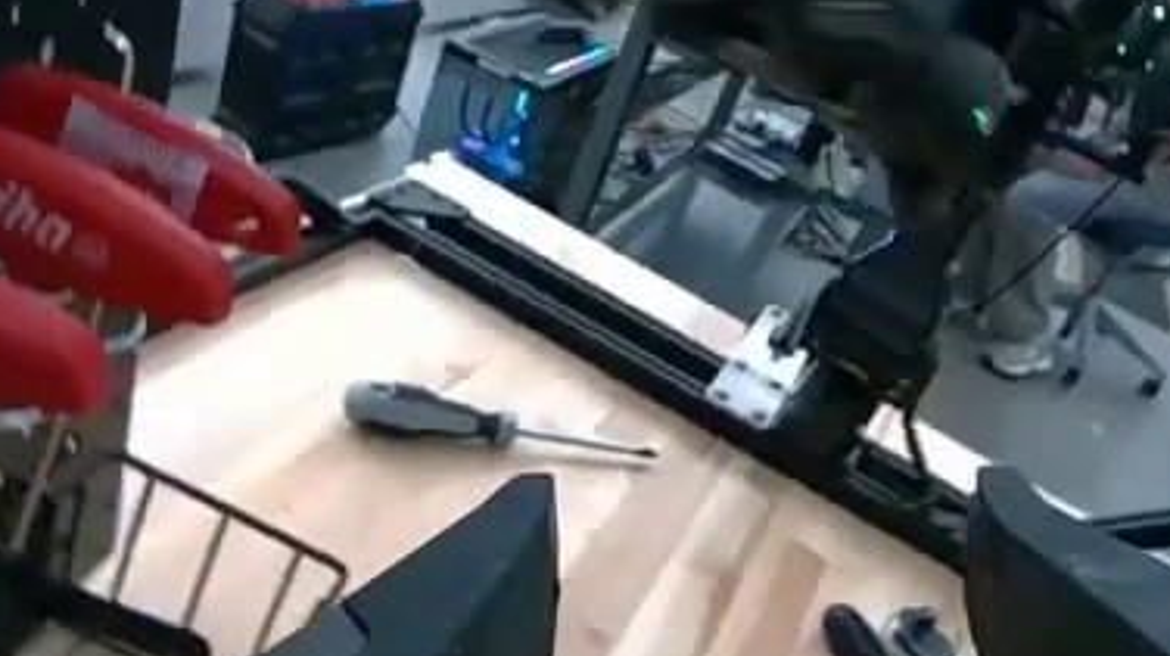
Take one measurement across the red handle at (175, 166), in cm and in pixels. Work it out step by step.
Actual span ≈ 7.5 cm
Edge pixels: (4, 71), (300, 236)
Span in the image = √((300 − 4)² + (236 − 71)²) = 339 px
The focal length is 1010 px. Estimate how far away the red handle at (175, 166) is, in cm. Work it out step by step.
Distance from the camera = focal length × actual span ÷ span in the image = 1010 × 7.5 ÷ 339 = 22.3 cm
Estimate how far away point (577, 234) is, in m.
0.897
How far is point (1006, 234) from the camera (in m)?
3.099
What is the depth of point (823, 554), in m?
0.662
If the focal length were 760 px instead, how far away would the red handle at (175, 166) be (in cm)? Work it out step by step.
Distance from the camera = focal length × actual span ÷ span in the image = 760 × 7.5 ÷ 339 = 16.8 cm
